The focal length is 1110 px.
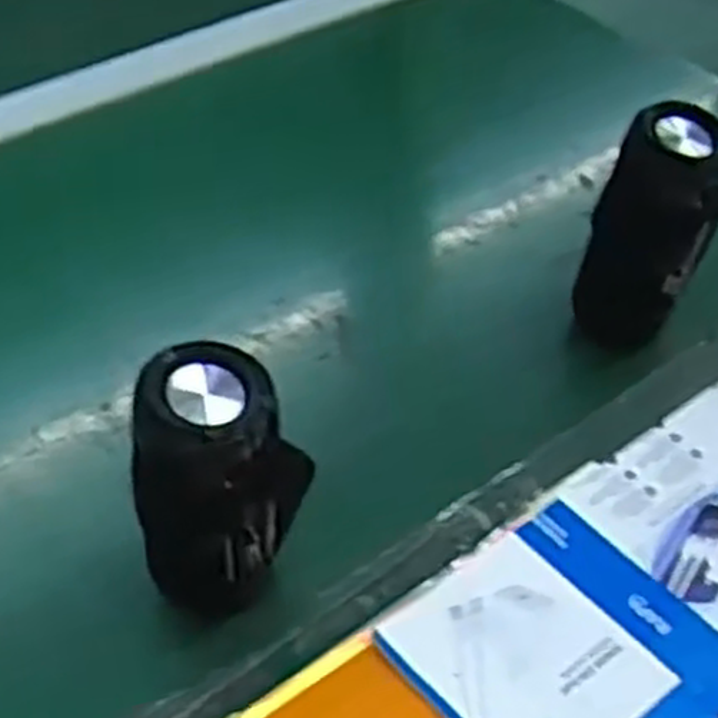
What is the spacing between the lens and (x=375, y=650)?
1.771 ft

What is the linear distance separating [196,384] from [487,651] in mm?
200

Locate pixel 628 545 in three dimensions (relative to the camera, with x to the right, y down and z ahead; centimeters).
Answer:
(14.8, 10.3, 59.9)

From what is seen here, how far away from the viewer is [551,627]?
0.556 m

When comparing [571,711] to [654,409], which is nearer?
[571,711]

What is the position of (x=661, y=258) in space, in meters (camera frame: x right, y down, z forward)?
(0.187, -0.061, 0.695)

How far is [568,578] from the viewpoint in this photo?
0.580 m

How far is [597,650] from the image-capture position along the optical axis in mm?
548

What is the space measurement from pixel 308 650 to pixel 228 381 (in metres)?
0.147

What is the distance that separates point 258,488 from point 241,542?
28 mm

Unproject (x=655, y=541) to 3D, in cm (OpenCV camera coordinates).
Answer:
(16.3, 10.0, 59.9)

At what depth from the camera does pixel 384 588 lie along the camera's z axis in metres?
0.567

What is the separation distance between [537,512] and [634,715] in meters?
0.131

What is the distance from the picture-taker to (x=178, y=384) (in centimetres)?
49.3

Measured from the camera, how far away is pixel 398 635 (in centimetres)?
54.8

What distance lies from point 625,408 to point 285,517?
0.242 metres

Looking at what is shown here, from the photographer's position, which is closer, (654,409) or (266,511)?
(266,511)

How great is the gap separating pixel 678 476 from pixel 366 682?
0.747ft

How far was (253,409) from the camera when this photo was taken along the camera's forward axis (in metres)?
0.490

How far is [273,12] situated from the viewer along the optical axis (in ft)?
3.495
